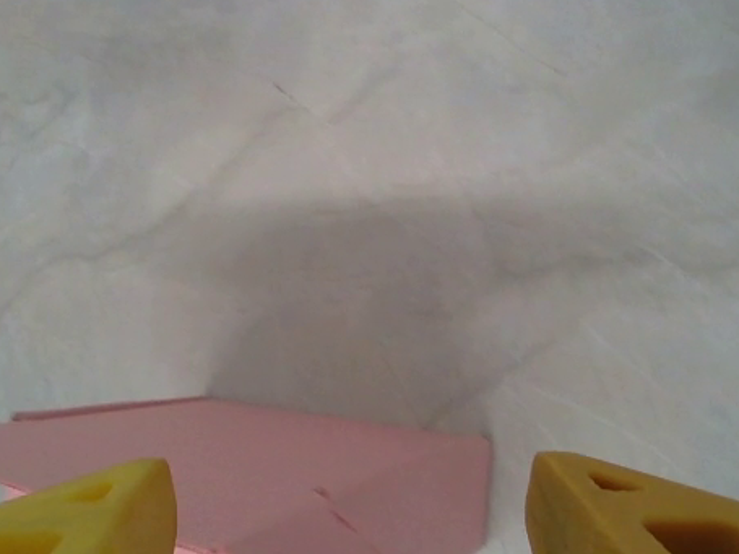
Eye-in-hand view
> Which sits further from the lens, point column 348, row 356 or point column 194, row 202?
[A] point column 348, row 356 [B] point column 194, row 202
B
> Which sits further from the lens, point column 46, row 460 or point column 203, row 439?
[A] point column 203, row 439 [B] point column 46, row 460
A
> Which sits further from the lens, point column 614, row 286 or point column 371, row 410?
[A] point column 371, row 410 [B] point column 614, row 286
A
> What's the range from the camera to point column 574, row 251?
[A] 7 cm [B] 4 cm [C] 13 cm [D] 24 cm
D
